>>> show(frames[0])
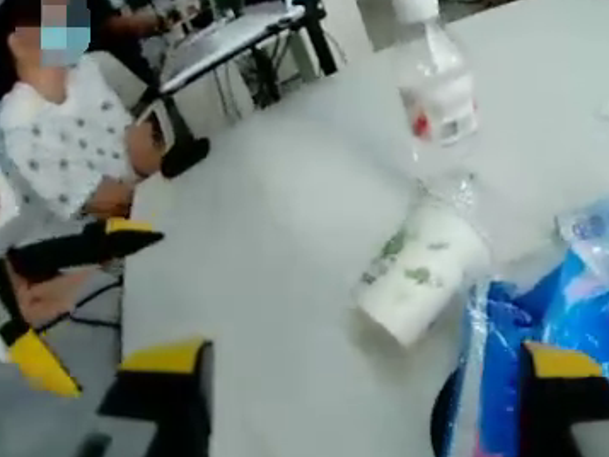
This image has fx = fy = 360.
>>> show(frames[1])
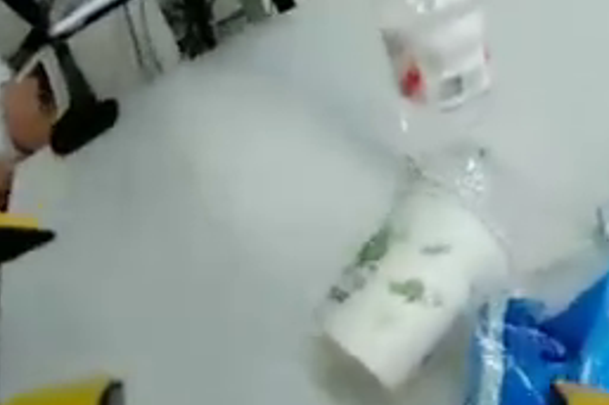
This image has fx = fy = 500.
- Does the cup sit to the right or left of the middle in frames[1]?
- Right.
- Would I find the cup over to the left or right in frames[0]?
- Right.
